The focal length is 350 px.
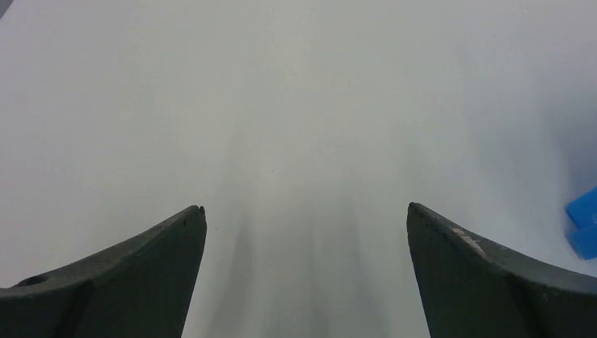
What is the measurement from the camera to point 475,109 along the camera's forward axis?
240 millimetres

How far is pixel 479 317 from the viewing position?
0.086m

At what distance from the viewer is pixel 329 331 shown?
0.178 metres

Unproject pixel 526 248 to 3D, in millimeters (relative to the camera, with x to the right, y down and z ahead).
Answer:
(136, 47, 201)

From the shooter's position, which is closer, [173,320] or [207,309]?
[173,320]

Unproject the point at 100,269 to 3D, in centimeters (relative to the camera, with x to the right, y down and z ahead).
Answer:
(-4.7, 2.4, 8.3)

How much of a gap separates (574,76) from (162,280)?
306mm

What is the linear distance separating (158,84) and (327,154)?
13.5 cm

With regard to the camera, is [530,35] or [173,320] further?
[530,35]

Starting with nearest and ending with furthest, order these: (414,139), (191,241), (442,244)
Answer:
(442,244)
(191,241)
(414,139)

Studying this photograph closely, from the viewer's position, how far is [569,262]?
196mm

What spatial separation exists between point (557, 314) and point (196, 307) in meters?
0.168

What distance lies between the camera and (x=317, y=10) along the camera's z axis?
11.51 inches

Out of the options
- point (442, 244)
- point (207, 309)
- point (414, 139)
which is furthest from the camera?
point (414, 139)

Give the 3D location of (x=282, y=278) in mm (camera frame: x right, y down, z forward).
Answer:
(-9, 60, 191)

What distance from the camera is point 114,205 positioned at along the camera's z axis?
8.36 inches

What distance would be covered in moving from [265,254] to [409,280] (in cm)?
8.3

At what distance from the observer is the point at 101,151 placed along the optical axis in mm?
230

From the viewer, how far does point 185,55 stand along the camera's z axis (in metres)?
0.270

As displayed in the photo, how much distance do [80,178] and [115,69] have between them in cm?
9.1

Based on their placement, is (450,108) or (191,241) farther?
(450,108)

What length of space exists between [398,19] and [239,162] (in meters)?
0.180

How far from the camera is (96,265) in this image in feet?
0.280
